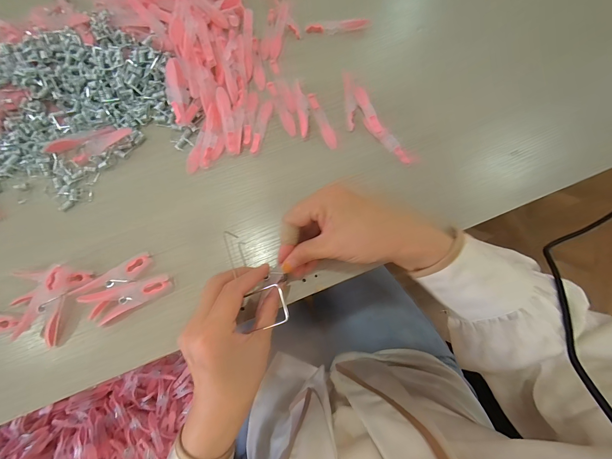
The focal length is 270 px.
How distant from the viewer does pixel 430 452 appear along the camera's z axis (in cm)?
19.1

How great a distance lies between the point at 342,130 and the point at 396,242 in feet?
0.54

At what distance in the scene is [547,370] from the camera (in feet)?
0.76

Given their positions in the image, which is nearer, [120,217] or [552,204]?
[120,217]

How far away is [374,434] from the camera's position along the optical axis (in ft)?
0.70

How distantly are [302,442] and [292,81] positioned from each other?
382mm

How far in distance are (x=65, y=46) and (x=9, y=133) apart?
123 millimetres

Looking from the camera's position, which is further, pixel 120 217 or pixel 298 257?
pixel 120 217

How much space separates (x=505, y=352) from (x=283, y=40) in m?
0.43

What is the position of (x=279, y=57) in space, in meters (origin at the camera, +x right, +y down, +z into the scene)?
(-0.034, -0.223, 0.352)

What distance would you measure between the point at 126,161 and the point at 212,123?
0.372 ft

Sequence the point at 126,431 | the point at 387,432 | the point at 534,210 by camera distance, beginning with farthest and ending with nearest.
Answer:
the point at 534,210 > the point at 126,431 > the point at 387,432

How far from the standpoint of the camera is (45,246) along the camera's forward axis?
295 mm

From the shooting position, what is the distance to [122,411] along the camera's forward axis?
0.60 meters

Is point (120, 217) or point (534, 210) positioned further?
point (534, 210)

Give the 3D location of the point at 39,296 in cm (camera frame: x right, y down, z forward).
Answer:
(-25.8, 6.5, 26.2)

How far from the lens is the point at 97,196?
1.027ft

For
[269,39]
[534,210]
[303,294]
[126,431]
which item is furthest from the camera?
[534,210]

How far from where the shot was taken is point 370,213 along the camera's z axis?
235mm

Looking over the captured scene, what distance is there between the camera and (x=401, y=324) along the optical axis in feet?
1.40

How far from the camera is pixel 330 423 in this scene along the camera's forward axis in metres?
0.24

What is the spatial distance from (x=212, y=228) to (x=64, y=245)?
155mm

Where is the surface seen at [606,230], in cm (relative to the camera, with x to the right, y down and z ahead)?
(114.9, 0.4, 103.9)
